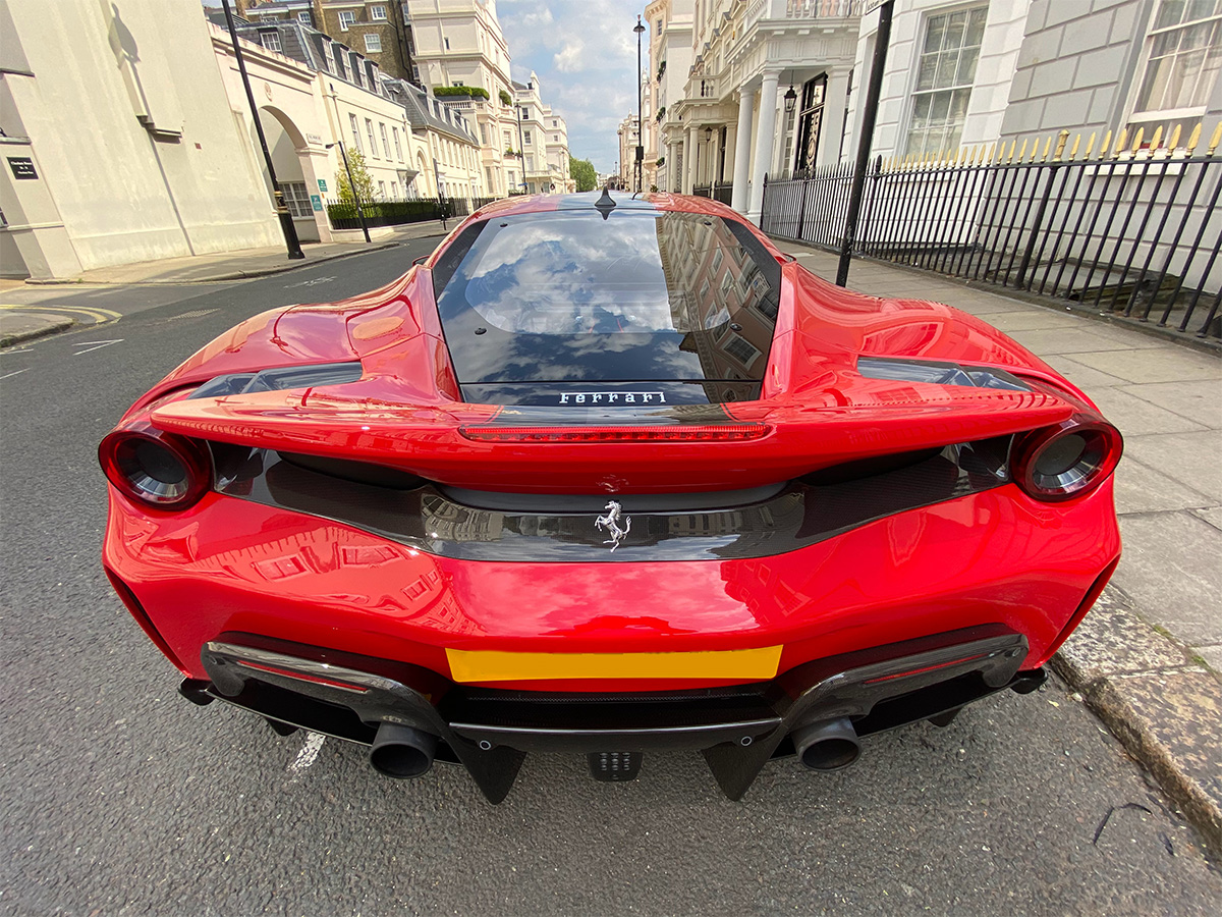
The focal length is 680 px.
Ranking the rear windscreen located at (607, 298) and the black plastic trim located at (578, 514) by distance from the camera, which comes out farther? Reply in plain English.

Ranking the rear windscreen located at (607, 298) and the black plastic trim located at (578, 514) by depth, the farther comes out as the rear windscreen.

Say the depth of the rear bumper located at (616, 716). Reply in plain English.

Along the camera's viewing axis, the rear bumper located at (616, 716) is 131 centimeters out.

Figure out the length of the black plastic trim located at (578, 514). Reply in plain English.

Lengthwise, the black plastic trim located at (578, 514) comes in at around 152 centimeters.

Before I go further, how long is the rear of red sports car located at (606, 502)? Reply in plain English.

At its longest, the rear of red sports car located at (606, 502) measures roughly 194 centimeters.

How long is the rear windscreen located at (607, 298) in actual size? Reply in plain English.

The overall length of the rear windscreen located at (607, 298) works out to 95 centimeters.

